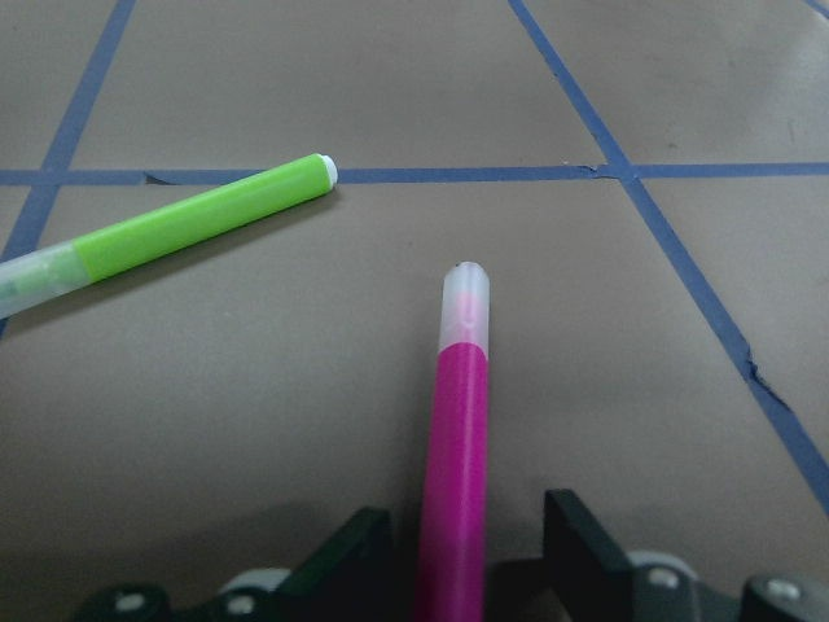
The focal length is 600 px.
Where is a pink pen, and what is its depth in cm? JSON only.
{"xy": [450, 556], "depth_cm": 13.5}
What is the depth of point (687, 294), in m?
0.22
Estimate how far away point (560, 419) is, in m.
0.18
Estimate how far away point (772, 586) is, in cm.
9.9
